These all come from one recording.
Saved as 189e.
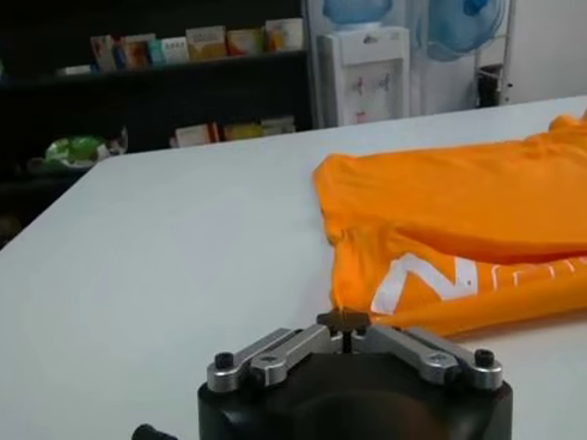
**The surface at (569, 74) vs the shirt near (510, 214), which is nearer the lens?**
Looks like the shirt near (510, 214).

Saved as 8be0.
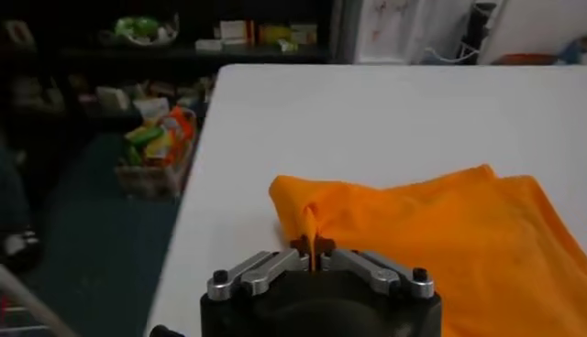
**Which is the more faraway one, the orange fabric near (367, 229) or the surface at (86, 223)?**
My answer is the surface at (86, 223).

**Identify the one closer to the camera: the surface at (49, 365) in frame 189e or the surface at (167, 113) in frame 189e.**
The surface at (49, 365) in frame 189e sits closer.

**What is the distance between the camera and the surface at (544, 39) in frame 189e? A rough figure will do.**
It's about 1828 mm away.

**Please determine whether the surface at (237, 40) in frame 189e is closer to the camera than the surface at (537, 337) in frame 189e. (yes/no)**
no

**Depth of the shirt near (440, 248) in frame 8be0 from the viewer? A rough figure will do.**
264 mm.

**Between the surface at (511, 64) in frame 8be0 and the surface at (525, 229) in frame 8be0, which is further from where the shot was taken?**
That would be the surface at (511, 64) in frame 8be0.

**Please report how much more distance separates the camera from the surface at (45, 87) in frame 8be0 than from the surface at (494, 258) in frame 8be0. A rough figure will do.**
Roughly 1499 mm farther from the camera.

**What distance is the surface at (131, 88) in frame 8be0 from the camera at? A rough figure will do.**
It's roughly 1731 mm from the lens.

